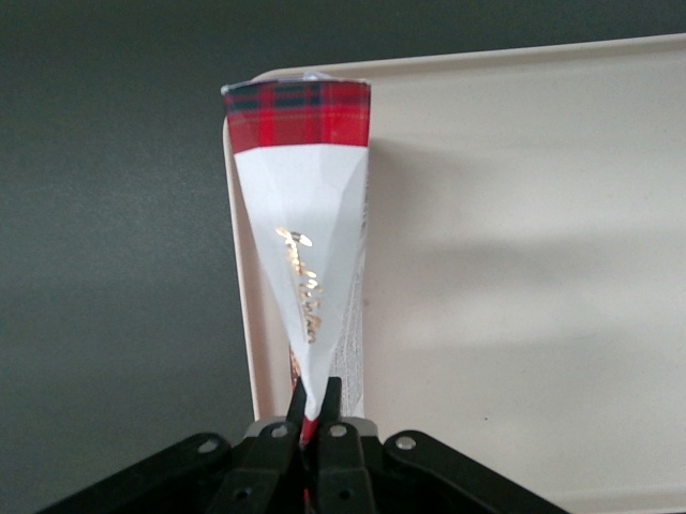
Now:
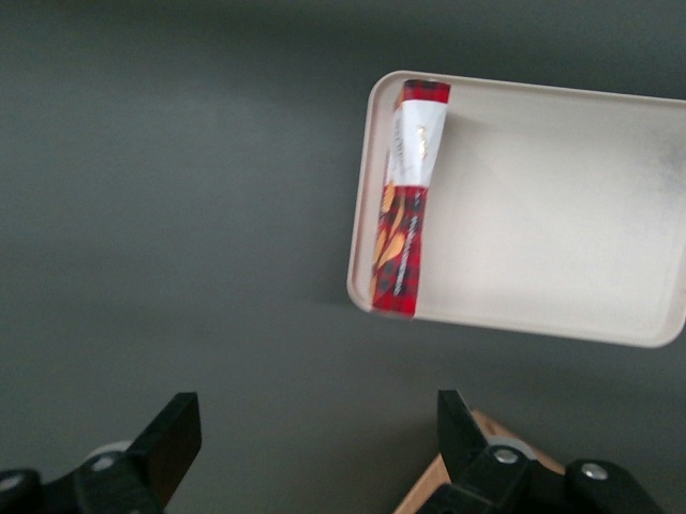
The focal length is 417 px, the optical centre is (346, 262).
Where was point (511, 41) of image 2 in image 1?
out of view
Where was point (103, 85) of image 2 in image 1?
out of view
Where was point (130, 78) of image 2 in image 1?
out of view
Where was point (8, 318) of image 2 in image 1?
out of view
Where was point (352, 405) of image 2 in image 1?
out of view
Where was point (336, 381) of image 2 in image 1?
out of view
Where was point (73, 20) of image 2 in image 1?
out of view
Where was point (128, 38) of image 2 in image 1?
out of view
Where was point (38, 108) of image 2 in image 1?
out of view
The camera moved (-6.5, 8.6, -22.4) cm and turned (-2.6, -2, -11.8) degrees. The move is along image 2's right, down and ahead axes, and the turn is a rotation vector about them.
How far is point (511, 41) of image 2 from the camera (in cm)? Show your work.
Same point in image 1: out of view, so can't triangulate
Depth ≈ 43.5 cm
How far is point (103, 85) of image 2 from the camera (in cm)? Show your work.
Same point in image 1: out of view, so can't triangulate
Depth ≈ 47.1 cm
